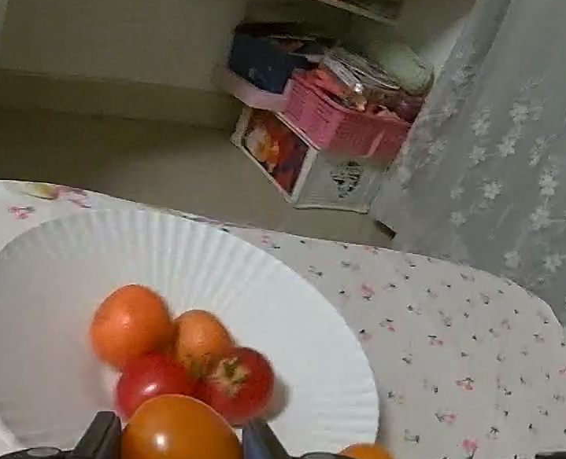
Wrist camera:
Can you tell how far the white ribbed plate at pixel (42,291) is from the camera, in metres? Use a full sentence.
The distance from the camera to the white ribbed plate at pixel (42,291) is 0.284 m.
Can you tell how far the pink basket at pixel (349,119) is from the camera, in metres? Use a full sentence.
The distance from the camera to the pink basket at pixel (349,119) is 1.216 m.
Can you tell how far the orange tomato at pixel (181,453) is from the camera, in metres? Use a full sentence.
The distance from the camera to the orange tomato at pixel (181,453) is 0.131 m.
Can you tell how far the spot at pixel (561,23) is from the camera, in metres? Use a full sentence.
The distance from the camera to the spot at pixel (561,23) is 0.946 m.
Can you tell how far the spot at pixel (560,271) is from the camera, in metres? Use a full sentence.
The distance from the camera to the spot at pixel (560,271) is 0.949 m.
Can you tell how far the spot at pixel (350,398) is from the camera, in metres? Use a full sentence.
The distance from the camera to the spot at pixel (350,398) is 0.296 m.
